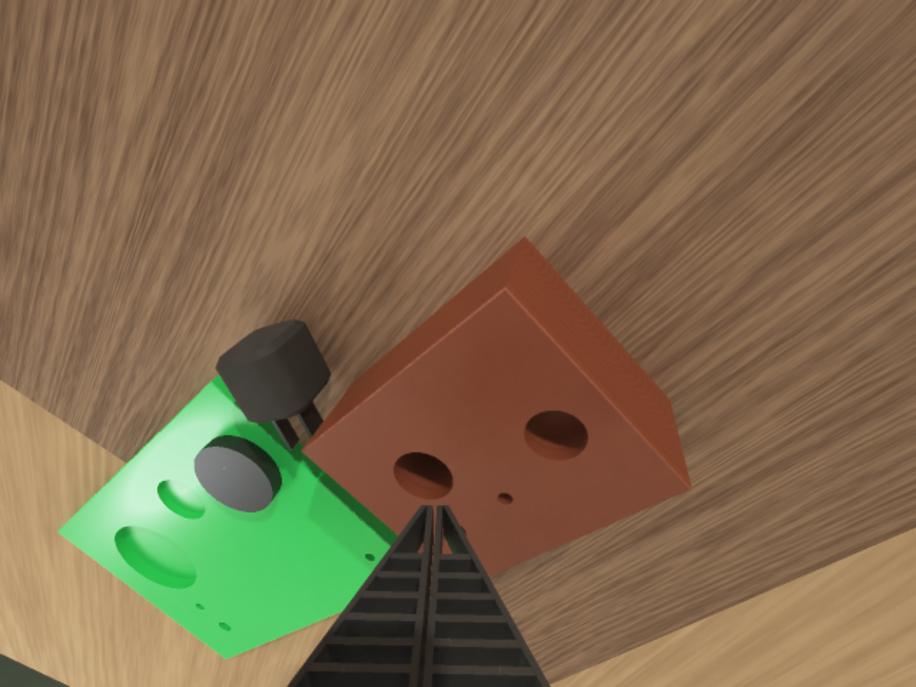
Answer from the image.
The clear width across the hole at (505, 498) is 0.5 centimetres.
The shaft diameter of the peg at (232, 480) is 4.0 centimetres.
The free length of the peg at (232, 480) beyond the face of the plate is 0.8 centimetres.
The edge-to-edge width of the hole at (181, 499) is 2.8 centimetres.
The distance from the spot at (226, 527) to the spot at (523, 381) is 20.8 centimetres.
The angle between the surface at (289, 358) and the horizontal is 88°.
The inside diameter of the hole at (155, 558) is 5.4 centimetres.
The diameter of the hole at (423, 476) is 2.0 centimetres.
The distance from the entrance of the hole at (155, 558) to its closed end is 0.7 centimetres.
